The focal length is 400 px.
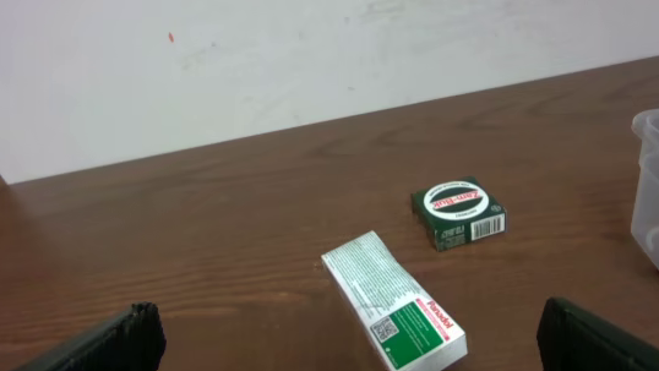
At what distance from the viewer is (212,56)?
22.12 inches

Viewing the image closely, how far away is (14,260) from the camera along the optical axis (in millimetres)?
468

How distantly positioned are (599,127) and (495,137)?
0.113 meters

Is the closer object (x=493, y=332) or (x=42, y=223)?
(x=493, y=332)

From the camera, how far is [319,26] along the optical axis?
0.540 m

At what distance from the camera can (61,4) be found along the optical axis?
0.523m

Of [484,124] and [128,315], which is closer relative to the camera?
[128,315]

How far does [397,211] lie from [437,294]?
112mm

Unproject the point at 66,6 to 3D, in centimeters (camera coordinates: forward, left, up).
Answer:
(52.4, 34.5, 23.5)

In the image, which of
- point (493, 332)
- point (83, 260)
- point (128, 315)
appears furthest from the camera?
point (83, 260)

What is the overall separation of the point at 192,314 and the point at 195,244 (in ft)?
0.325

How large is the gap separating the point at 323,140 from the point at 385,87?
12.5cm

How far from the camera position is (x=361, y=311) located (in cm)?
26.6

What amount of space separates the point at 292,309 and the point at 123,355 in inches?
9.67

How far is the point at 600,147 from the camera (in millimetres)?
409

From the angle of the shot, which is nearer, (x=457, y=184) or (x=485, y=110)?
(x=457, y=184)

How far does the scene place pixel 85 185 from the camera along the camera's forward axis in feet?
1.974

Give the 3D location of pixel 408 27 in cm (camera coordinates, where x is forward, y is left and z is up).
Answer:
(54.1, -10.9, 21.8)

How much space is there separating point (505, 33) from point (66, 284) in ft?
2.023

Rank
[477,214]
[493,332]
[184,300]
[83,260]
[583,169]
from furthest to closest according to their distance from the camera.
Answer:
[83,260] > [583,169] > [184,300] > [477,214] > [493,332]

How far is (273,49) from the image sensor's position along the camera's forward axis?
21.94 inches

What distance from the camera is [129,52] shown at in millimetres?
557

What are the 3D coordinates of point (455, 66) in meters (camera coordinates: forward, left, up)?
(0.571, -0.183, 0.173)
